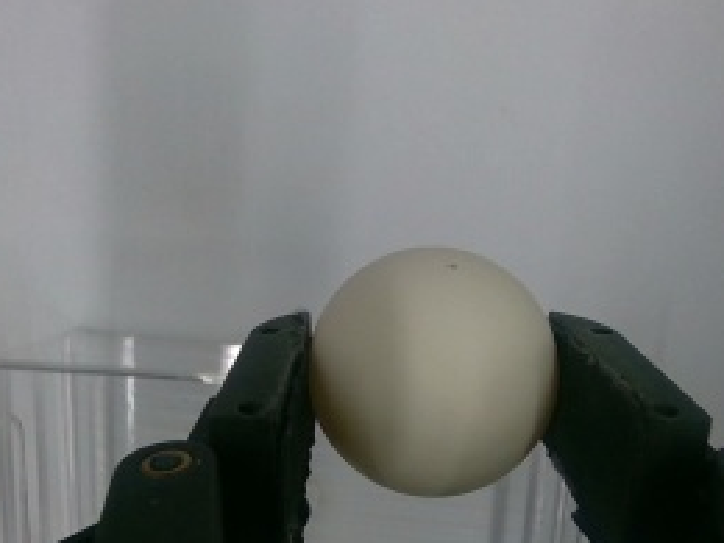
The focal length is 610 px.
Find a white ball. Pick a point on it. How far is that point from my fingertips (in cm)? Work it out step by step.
Where the fingertips would meet: at (427, 363), depth ≈ 11.4 cm
White ball: at (430, 343), depth ≈ 7.6 cm
Ahead = object depth - fingertip depth = 7.6 - 11.4 = -3.8 cm
Right of the fingertips ≈ -0.3 cm
Down from the fingertips ≈ -0.5 cm
Straight-line distance = sqrt(ahead^2 + right^2 + down^2) = sqrt((-3.8)^2 + (-0.3)^2 + (-0.5)^2) = 3.8 cm
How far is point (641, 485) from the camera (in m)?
0.063
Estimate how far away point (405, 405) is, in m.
0.076
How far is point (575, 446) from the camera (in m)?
0.078
